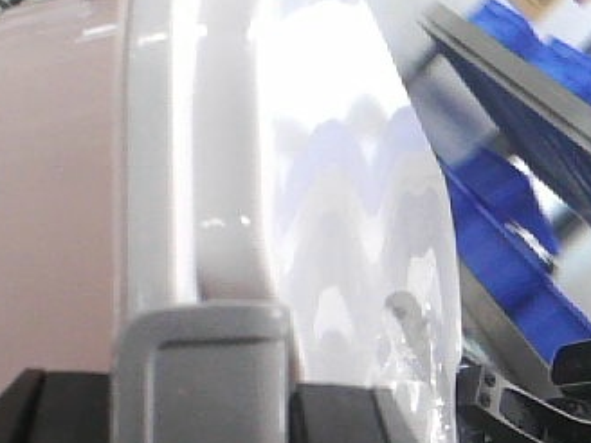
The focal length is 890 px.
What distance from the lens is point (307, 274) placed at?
0.453 feet

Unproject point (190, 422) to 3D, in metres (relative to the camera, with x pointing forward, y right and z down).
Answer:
(0.091, -0.011, 0.021)

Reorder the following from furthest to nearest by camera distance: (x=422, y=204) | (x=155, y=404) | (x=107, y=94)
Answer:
1. (x=422, y=204)
2. (x=107, y=94)
3. (x=155, y=404)

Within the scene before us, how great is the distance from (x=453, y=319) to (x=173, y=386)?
0.163m

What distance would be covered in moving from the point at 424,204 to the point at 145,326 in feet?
0.472

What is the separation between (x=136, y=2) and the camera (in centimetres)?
11.9

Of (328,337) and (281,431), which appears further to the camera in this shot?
(328,337)

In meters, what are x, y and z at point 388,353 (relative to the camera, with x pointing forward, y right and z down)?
(0.186, 0.019, 0.027)

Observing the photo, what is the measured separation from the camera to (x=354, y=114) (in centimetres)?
17.4

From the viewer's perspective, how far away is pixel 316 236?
14.4 centimetres

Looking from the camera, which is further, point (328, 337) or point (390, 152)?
point (390, 152)

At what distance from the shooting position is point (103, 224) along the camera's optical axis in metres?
0.137

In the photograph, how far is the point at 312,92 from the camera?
0.148m

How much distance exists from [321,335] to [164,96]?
5.1 centimetres

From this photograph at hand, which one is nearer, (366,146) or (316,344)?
(316,344)

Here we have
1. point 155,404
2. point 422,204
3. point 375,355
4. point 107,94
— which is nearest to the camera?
point 155,404

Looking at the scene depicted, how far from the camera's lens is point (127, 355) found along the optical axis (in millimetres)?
93

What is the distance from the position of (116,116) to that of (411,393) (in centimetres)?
11.1

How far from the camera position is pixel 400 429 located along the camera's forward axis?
0.102 meters

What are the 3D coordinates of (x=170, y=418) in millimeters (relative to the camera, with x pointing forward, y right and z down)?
(91, -13, 21)

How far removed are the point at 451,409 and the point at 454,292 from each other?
35 millimetres

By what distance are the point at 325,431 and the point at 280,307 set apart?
0.015 m

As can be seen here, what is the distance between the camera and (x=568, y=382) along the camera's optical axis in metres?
0.475
